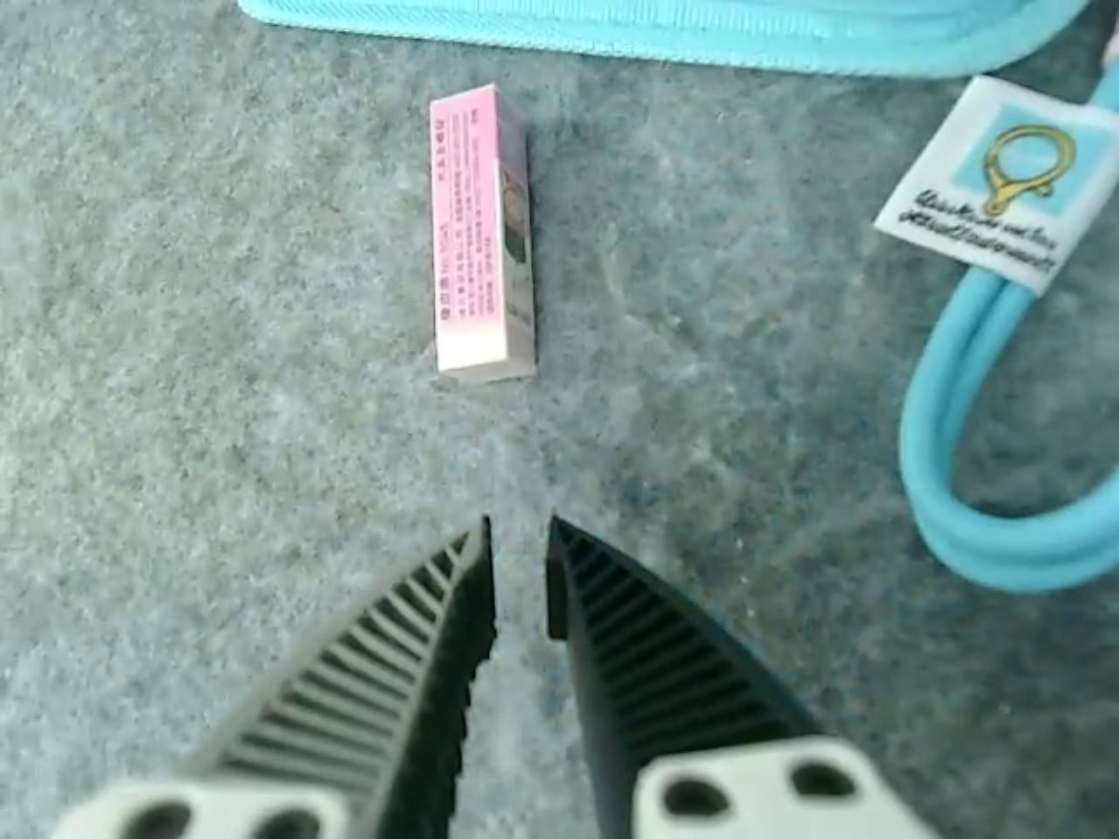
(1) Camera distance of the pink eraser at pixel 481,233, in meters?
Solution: 0.150
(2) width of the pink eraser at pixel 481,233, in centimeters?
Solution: 2.0
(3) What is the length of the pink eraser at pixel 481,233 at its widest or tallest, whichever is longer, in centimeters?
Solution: 5.7
